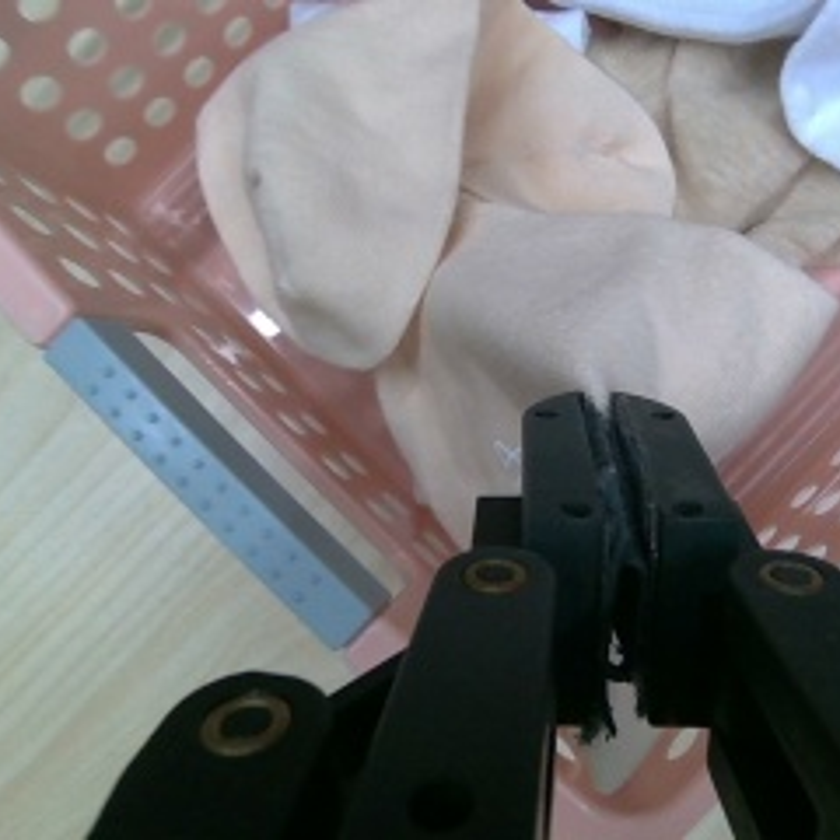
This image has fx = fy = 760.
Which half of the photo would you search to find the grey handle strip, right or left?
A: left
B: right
A
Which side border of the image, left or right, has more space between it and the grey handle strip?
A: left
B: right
B
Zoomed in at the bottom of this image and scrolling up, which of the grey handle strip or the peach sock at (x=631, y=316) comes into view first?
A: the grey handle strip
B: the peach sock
A
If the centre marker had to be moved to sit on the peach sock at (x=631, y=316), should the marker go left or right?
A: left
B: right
B
